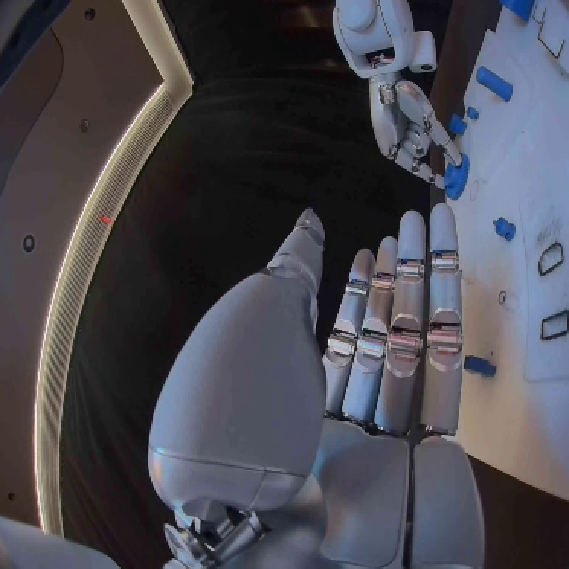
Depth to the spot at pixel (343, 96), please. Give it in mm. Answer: 779mm.
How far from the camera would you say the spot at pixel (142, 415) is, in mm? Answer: 631mm.
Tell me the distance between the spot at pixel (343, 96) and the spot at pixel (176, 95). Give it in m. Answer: 1.098m.
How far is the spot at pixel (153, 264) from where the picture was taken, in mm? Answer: 783mm.
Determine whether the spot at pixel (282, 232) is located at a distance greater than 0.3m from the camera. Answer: Yes.
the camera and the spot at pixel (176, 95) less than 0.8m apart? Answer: No.
